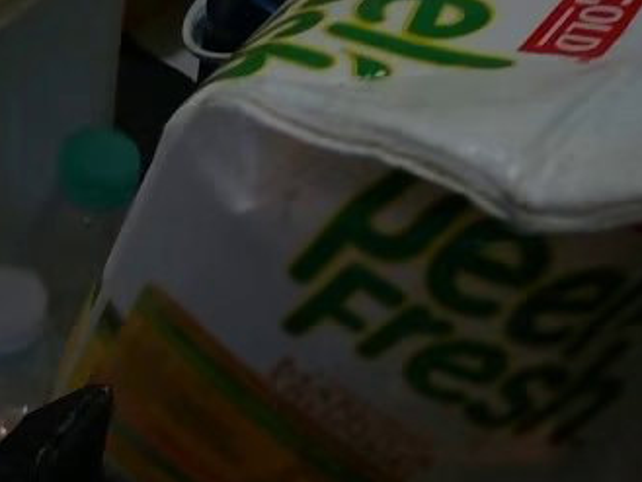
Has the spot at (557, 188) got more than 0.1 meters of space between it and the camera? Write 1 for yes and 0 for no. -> 0
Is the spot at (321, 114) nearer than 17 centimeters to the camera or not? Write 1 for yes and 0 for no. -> 1
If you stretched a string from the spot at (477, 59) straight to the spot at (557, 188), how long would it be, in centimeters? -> Roughly 3.2 centimeters.
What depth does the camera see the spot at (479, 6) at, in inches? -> 4.0 inches, roughly.
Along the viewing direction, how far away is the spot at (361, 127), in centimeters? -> 7.2 centimeters or so.
